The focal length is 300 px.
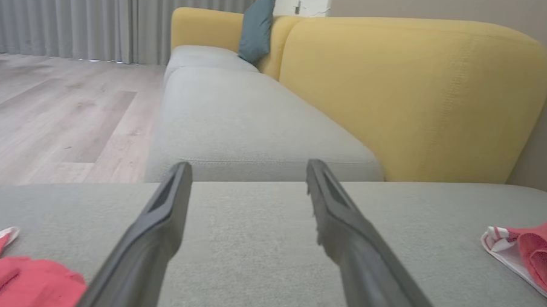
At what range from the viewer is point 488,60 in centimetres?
63.3

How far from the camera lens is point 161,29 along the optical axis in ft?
10.74

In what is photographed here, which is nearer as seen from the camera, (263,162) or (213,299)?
(213,299)

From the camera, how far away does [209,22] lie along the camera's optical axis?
2605 millimetres

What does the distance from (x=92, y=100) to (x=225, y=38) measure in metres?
1.31

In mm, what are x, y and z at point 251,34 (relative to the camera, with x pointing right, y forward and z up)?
(-139, 1848, 758)

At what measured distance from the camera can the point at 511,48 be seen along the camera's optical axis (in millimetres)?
646

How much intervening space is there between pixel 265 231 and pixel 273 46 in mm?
1572

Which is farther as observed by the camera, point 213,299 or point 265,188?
point 265,188

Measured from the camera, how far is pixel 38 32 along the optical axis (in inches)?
114.43

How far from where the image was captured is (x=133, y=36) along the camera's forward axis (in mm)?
3212

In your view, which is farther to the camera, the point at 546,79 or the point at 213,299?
the point at 546,79

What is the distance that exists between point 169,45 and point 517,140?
3.43 meters

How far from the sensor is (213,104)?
0.86 m

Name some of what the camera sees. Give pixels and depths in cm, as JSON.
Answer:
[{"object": "backrest", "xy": [404, 90], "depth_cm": 75.2}]

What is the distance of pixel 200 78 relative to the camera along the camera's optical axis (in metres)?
1.19

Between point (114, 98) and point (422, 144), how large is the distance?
1.95 meters

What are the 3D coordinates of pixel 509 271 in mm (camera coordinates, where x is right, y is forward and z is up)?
(266, 350, -133)
